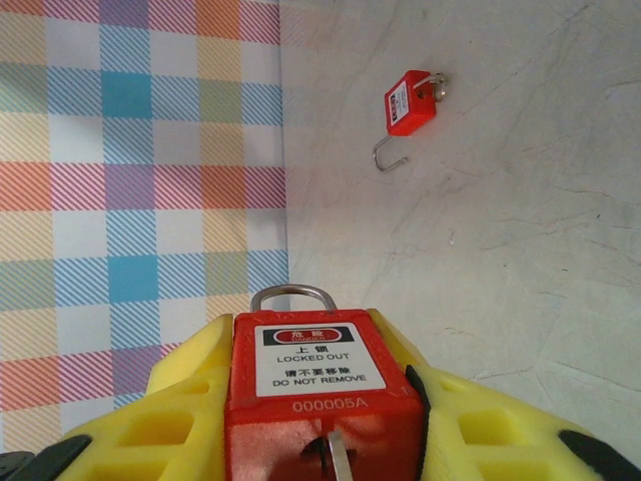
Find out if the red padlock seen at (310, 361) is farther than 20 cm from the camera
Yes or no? no
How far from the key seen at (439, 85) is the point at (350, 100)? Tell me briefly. Looks like 18.4 cm.
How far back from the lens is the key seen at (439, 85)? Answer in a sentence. I'd estimate 30.3 cm.
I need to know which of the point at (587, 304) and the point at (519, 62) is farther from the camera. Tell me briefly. Probably the point at (519, 62).
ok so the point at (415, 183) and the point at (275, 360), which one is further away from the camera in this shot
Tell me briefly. Looks like the point at (415, 183).
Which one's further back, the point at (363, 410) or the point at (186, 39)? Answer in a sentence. I think the point at (186, 39).
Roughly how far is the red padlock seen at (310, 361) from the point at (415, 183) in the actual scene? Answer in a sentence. It's about 28.6 cm.
